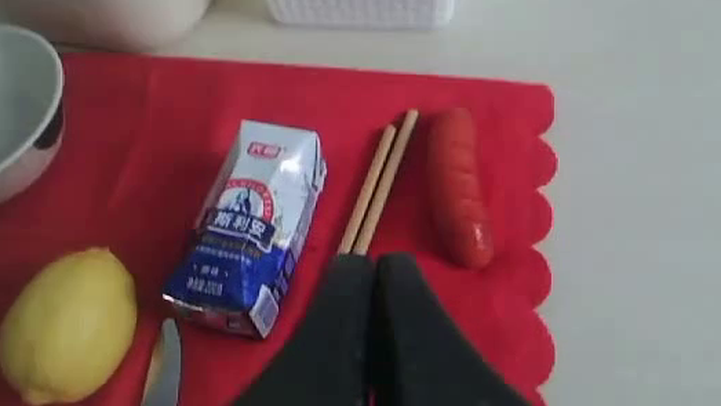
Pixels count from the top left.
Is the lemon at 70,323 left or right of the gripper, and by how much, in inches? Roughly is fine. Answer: 5 in left
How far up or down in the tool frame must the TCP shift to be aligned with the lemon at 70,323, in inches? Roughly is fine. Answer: 5 in down
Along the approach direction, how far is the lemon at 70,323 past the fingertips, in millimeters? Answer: 154 mm
